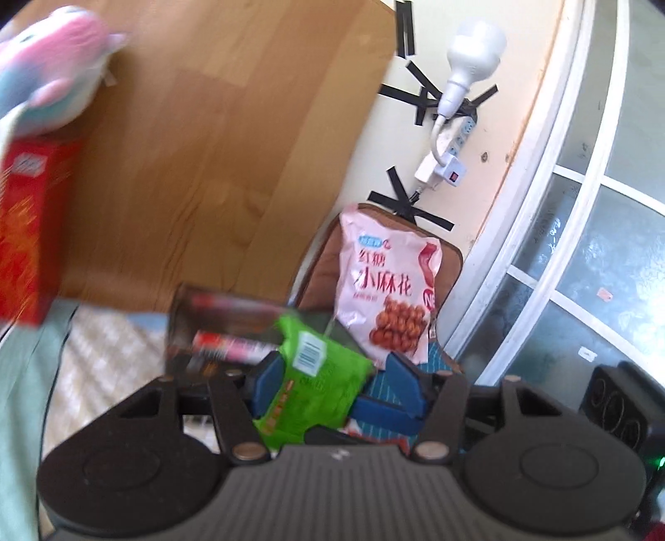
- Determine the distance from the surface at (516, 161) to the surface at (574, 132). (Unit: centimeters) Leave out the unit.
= 18.7
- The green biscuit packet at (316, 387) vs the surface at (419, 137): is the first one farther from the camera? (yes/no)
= No.
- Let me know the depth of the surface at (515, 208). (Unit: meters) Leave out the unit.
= 0.622
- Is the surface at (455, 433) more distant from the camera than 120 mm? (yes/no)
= No.
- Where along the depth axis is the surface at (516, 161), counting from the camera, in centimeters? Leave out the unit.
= 59.9
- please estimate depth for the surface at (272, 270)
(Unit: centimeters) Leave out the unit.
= 45.7
